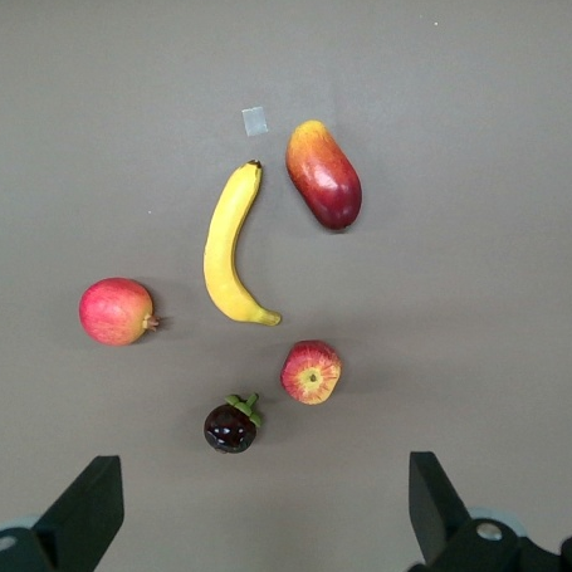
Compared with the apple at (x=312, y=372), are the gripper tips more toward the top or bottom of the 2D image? The gripper tips are nearer the bottom of the 2D image than the apple at (x=312, y=372).
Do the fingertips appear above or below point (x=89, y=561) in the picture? In the picture, the fingertips are above point (x=89, y=561).
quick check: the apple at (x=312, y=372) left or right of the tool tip Right!
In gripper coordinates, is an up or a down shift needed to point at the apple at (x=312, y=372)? You'd move down.
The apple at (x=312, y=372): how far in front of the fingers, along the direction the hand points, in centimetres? 36.7 centimetres from the fingertips.
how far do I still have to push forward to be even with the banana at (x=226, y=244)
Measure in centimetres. Looks like 39.3 centimetres.
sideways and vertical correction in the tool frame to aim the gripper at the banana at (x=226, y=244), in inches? Shift 2.8 inches left and 2.7 inches up.
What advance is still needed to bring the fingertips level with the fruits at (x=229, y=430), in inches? 15.1 inches along the approach axis.
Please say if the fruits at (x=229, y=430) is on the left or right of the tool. Confirmed: left.
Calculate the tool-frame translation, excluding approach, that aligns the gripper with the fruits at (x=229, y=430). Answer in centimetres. You'd move 7.1 centimetres left and 14.4 centimetres down.
